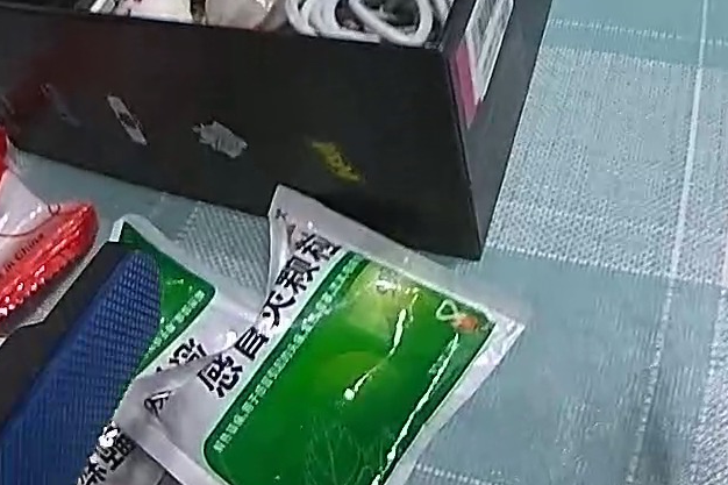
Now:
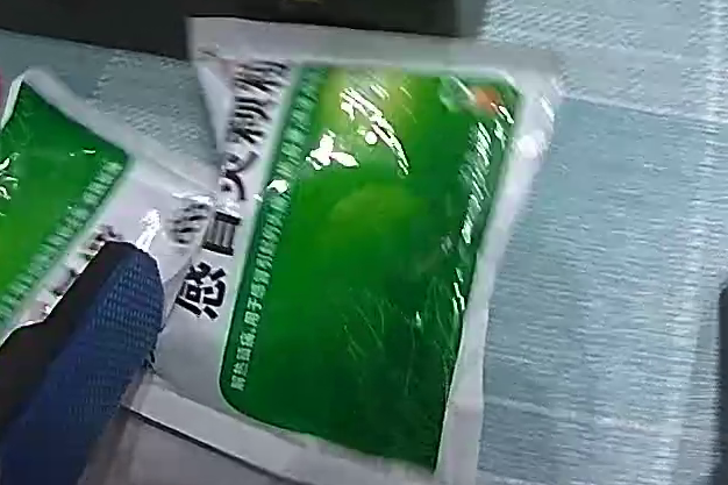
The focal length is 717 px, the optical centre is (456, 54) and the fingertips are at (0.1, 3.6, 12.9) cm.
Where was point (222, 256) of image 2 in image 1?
[245, 358]
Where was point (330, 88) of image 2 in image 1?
[362, 275]
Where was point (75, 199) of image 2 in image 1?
[168, 317]
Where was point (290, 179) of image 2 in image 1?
[313, 325]
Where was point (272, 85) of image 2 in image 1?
[322, 256]
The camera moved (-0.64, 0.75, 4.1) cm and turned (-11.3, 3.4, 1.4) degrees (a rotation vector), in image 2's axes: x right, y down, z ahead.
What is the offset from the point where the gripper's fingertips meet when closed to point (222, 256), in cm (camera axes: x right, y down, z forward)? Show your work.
Same point in image 1: (245, 358)
Lens distortion: too large to triangulate
Depth by eye ~ 11.7 cm
Right of the camera ~ -4.1 cm
Down from the camera ~ 3.5 cm
Offset = (right, down, depth) - fingertips = (-4.1, 3.5, 11.7) - (0.1, 3.6, 12.9) = (-4.2, -0.1, -1.2) cm
Is that point where the fingertips would close? maybe
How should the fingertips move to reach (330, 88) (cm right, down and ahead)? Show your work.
Same point in image 1: (362, 275)
Lens distortion: too large to triangulate
Depth by eye ~ 12.6 cm
Right of the camera = (x - centre x) * depth / focal length = (330 - 456) * 12.6 / 717 = -2.2 cm
Down from the camera = (y - centre y) * depth / focal length = (88 - 54) * 12.6 / 717 = 0.6 cm
Offset = (right, down, depth) - fingertips = (-2.2, 0.6, 12.6) - (0.1, 3.6, 12.9) = (-2.3, -3.0, -0.3) cm
Is that point where the fingertips would close? no
